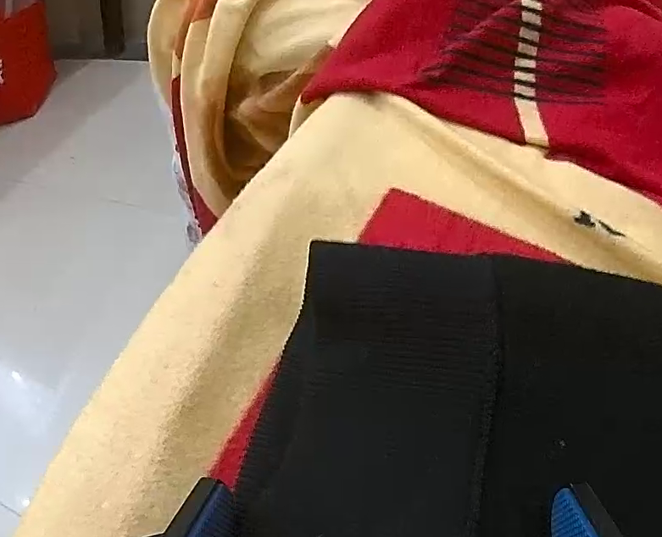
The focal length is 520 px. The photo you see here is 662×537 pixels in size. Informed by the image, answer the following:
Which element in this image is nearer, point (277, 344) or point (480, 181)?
point (277, 344)

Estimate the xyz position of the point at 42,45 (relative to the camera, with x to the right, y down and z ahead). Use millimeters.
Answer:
(-826, -668, 1235)

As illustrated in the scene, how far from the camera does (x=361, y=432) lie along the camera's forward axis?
0.12 m

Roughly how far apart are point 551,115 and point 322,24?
186 millimetres

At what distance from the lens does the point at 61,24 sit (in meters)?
1.46

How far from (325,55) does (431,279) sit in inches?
9.79

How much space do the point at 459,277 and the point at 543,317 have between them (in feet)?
0.08

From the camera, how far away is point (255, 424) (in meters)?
0.14

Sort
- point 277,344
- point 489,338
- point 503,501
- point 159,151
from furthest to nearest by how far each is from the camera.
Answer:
1. point 159,151
2. point 277,344
3. point 489,338
4. point 503,501

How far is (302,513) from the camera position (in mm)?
105

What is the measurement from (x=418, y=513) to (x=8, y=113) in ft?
5.05

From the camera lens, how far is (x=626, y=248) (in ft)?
0.59

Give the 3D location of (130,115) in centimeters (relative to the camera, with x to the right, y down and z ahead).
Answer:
(-50.8, -39.9, 121.8)

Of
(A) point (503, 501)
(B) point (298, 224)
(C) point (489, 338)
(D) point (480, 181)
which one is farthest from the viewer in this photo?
(D) point (480, 181)

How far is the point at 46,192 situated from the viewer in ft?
3.38

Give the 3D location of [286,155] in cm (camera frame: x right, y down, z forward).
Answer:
(-1.9, -4.8, 21.9)

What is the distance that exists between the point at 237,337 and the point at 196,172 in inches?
11.71

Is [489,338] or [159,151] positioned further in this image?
[159,151]

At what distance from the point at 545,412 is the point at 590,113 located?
0.634 feet

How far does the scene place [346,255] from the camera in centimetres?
14.4

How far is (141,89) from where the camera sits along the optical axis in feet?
4.31

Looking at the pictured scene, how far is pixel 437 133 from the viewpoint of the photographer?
0.23m

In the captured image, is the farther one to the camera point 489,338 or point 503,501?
point 489,338
